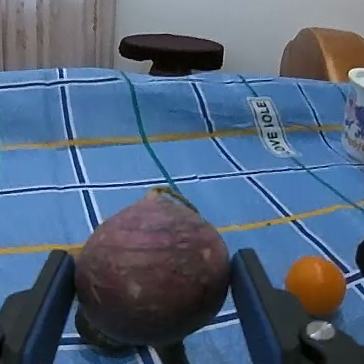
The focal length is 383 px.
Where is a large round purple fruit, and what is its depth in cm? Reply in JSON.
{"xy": [152, 277], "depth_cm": 10.0}
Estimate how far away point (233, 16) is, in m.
2.38
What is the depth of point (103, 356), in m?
0.18
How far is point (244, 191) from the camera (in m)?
0.34
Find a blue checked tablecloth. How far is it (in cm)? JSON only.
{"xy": [37, 147], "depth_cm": 38.0}
